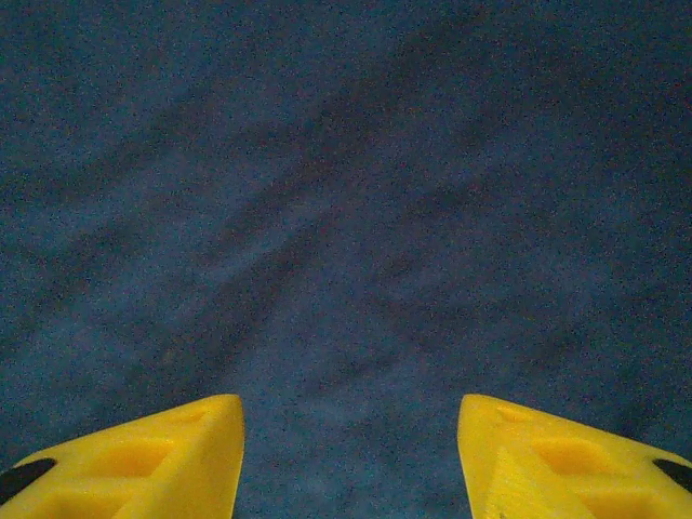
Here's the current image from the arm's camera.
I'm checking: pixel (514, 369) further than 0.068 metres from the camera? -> yes
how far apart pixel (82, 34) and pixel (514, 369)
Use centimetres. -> Close to 19.6 centimetres.
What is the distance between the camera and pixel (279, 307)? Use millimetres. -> Approximately 160 millimetres.
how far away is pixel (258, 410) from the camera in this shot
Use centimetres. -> The depth is 17.3 centimetres.
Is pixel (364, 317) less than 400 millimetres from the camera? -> yes
